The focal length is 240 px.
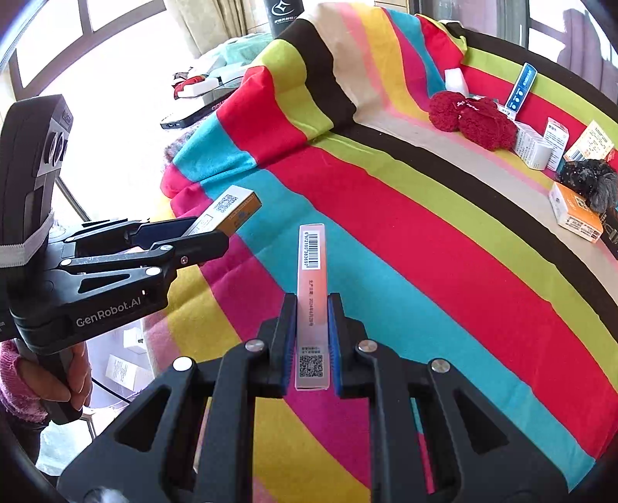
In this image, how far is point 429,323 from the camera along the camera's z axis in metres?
0.123

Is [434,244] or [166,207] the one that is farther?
[166,207]

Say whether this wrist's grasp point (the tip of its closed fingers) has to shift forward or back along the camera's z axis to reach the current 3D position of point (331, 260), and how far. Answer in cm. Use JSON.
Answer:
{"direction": "forward", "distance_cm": 3.2}

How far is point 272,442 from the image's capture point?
9.2 cm

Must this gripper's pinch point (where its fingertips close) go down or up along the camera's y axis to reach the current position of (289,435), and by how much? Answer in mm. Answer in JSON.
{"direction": "down", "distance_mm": 65}

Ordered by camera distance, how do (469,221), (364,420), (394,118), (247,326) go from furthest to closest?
(394,118), (469,221), (247,326), (364,420)

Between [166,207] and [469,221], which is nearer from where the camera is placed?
[469,221]

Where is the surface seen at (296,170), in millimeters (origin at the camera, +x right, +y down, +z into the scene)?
(-16, -72, 231)

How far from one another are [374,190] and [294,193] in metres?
0.070

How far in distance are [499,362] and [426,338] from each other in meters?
0.054

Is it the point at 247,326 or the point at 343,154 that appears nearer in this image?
the point at 247,326

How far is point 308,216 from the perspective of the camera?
0.190 metres

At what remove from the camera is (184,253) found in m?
0.124

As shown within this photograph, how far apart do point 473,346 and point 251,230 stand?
7.11 inches

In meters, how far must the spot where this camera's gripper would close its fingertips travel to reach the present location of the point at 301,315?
0.019

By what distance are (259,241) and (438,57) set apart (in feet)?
1.369

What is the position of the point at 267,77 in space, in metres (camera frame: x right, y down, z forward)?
(-0.041, -0.151, 0.178)

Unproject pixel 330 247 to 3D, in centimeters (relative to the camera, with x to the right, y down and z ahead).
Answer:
(1.3, 0.4, 16.9)

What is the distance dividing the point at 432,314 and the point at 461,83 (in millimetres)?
321

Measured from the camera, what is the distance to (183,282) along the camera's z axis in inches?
6.54

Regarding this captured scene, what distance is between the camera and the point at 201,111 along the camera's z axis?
22.3cm

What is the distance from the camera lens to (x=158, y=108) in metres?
0.379

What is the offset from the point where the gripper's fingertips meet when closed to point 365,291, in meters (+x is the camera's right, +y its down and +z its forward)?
(0.032, -0.006, 0.015)

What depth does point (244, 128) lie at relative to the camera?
215 millimetres

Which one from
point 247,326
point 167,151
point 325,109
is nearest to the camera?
point 247,326

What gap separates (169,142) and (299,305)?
0.215 m

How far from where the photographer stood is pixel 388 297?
139 millimetres
